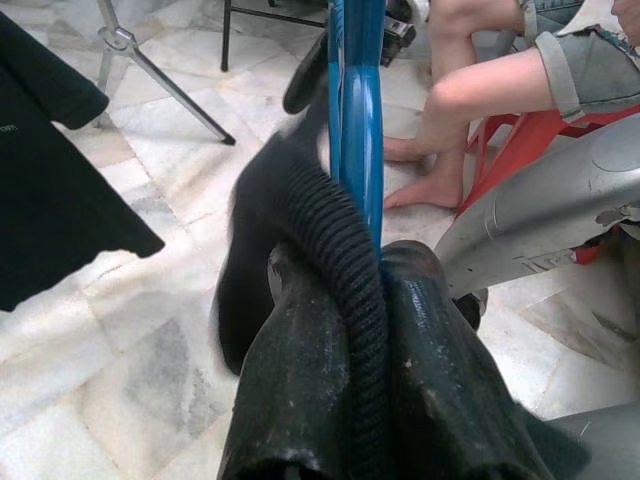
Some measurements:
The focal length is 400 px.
Of the two, point (535, 236) and point (153, 112), which one is farther back?
Answer: Point (153, 112)
Of the two, point (210, 225) and point (599, 97), which one is farther back?
Answer: Point (210, 225)
Of the two, point (520, 99) and point (533, 360), which one is farther back?
Answer: Point (533, 360)
What's the camera depth reading for point (78, 399) (centimeters)?
Answer: About 79.3 centimeters
Measure how far point (210, 225) and point (520, 99) are from each other. (Unit: centimeters)
Answer: About 72.6 centimeters
